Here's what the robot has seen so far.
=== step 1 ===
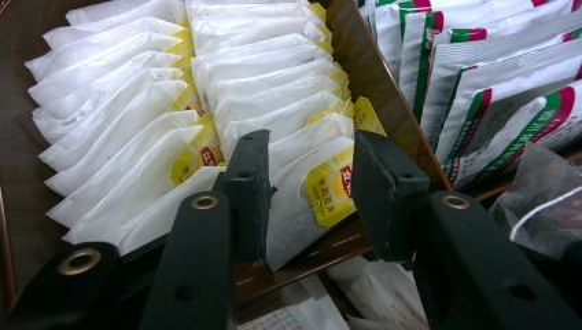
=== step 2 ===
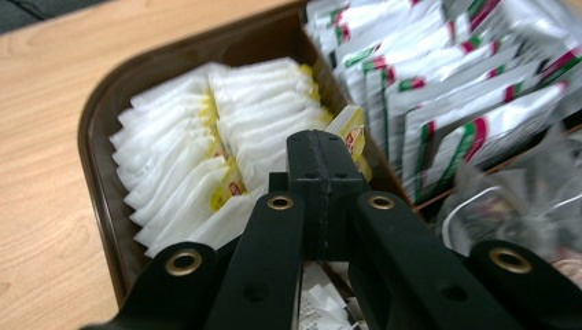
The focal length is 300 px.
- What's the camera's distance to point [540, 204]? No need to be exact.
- around 13 centimeters
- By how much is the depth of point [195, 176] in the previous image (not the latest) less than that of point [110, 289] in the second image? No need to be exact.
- 6 centimeters
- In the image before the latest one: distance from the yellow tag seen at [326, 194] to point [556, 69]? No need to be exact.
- around 10 centimeters
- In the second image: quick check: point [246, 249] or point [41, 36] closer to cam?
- point [246, 249]
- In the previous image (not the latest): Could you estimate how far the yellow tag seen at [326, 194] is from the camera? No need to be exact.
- around 11 centimeters
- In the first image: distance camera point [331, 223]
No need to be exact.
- around 11 centimeters
